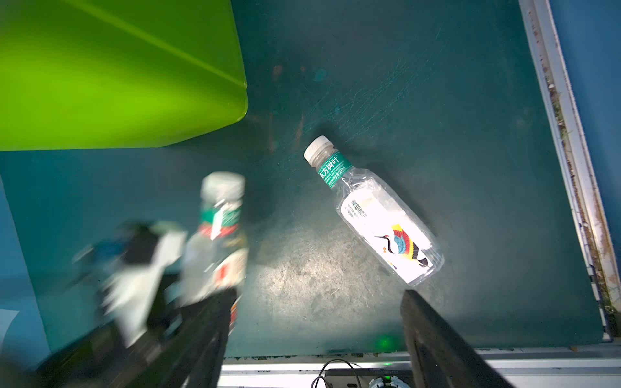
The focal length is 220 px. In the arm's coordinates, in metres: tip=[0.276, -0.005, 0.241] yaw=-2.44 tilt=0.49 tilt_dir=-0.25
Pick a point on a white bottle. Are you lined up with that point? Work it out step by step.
White bottle: at (380, 219)
Going straight down, the gripper lands at: (353, 211)
Gap right in the image ~ 0.032 m
Gap up in the image ~ -0.006 m
Image right, in the arm's axes = (cos(yaw), sin(yaw)) = (cos(-2.44), sin(-2.44)) = (-0.764, -0.645)
Image up, in the arm's axes = (-sin(yaw), cos(yaw)) = (0.645, -0.764)
Move = gap right * image right + gap up * image up = 0.032 * (-0.764, -0.645) + (-0.006) * (0.645, -0.764) = (-0.028, -0.016) m
Target = tip + move = (0.276, -0.005) + (-0.028, -0.016) = (0.248, -0.021) m
Distance to move = sqrt((-0.028)**2 + (-0.016)**2) = 0.032 m
Lined up (within 0.02 m)? 0.032 >= 0.02, so no
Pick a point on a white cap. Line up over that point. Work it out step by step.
White cap: at (320, 143)
Going straight down, the gripper lands at: (353, 211)
Gap right in the image ~ -0.045 m
Gap up in the image ~ 0.080 m
Image right, in the arm's axes = (cos(yaw), sin(yaw)) = (cos(-2.44), sin(-2.44)) = (-0.764, -0.645)
Image up, in the arm's axes = (-sin(yaw), cos(yaw)) = (0.645, -0.764)
Move = gap right * image right + gap up * image up = -0.045 * (-0.764, -0.645) + 0.080 * (0.645, -0.764) = (0.086, -0.032) m
Target = tip + move = (0.276, -0.005) + (0.086, -0.032) = (0.362, -0.037) m
Distance to move = sqrt(0.086**2 + (-0.032)**2) = 0.092 m
Lined up to begin with (within 0.02 m)? 0.092 >= 0.02, so no
